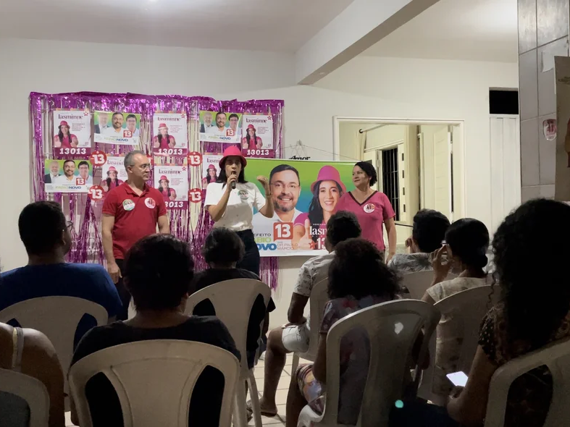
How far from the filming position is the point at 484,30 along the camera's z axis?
16.2 ft

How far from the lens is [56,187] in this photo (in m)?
4.90

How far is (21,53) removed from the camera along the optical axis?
16.0 ft

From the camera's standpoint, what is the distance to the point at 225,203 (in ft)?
14.4

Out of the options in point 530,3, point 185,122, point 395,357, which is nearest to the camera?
point 395,357

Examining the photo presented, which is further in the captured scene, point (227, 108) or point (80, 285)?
point (227, 108)

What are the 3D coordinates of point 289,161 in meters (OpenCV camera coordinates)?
(0.04, -0.50, 5.30)

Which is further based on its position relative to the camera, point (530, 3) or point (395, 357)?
point (530, 3)

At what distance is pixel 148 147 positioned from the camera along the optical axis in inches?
201

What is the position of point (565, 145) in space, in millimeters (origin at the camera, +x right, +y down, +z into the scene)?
(1019, -249, 2031)

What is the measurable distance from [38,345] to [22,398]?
17 cm

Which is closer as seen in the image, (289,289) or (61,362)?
(61,362)

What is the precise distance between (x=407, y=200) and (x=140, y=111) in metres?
4.08

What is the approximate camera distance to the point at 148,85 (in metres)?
5.16

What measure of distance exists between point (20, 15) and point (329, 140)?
2.93m

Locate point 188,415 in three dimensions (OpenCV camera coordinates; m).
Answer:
(-0.23, 0.48, 1.33)

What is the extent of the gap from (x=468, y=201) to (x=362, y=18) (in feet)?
8.80

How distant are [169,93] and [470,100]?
3.15m

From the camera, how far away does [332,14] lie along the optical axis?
444 centimetres

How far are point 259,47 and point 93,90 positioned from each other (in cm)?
159

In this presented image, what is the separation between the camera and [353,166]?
5.48 m

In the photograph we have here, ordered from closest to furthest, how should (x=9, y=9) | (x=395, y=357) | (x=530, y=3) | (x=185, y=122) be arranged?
1. (x=395, y=357)
2. (x=530, y=3)
3. (x=9, y=9)
4. (x=185, y=122)

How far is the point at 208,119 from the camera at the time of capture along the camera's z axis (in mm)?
5262
